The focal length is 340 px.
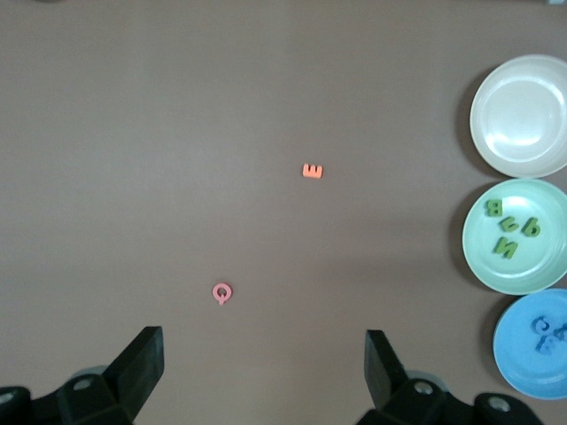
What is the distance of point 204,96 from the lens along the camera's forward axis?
0.596 meters

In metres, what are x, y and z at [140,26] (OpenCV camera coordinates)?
(-0.253, -0.330, 0.590)

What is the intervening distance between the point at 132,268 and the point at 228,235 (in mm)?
187

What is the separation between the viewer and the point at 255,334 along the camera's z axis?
0.627 meters

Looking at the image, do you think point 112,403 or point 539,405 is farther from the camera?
point 539,405

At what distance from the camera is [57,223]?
621 millimetres

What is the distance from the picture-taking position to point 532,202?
23.22 inches

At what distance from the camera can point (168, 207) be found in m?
0.613

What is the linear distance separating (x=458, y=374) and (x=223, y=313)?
443 mm

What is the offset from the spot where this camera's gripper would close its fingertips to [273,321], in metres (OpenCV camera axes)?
(-0.013, 0.130, 0.460)

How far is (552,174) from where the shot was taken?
23.31 inches

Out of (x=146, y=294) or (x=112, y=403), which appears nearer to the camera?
(x=112, y=403)

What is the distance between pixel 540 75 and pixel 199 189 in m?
0.612

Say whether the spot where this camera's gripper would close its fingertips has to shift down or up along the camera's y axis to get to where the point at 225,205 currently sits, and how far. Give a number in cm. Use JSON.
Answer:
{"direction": "up", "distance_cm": 8.1}

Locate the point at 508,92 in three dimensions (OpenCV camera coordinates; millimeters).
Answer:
(377, -211, 579)

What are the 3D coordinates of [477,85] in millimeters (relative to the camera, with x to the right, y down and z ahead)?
(329, -225, 584)

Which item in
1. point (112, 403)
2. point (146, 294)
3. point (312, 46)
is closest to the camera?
point (112, 403)

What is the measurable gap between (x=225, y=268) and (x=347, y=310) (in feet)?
0.764

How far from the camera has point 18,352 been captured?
0.641 metres

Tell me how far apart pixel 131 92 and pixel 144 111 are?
0.040m

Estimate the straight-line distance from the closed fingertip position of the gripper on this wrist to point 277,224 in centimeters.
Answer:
44.9

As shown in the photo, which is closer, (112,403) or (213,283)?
(112,403)

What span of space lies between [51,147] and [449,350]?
0.806 metres

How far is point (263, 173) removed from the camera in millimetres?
604

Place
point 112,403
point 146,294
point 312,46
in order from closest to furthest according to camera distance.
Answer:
1. point 112,403
2. point 312,46
3. point 146,294

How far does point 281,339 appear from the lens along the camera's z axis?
2.055ft

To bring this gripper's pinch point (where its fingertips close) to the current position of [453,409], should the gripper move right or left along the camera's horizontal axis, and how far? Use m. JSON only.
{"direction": "right", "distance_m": 0.060}
